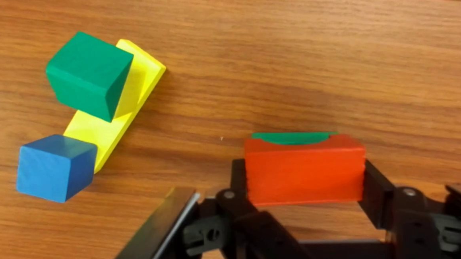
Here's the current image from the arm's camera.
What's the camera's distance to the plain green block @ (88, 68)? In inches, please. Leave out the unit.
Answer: 5.4
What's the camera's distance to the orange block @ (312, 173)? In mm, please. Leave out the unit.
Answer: 148
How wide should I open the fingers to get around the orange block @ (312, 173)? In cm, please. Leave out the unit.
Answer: 3.0
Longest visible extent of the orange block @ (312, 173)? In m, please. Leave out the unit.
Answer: 0.060
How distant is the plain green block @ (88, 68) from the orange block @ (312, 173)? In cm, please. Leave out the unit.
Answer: 11.9
